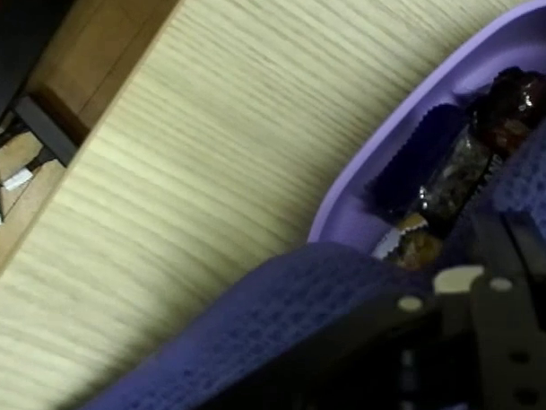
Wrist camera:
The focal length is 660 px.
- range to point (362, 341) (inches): 4
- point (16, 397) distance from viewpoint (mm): 246
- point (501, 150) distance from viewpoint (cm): 23
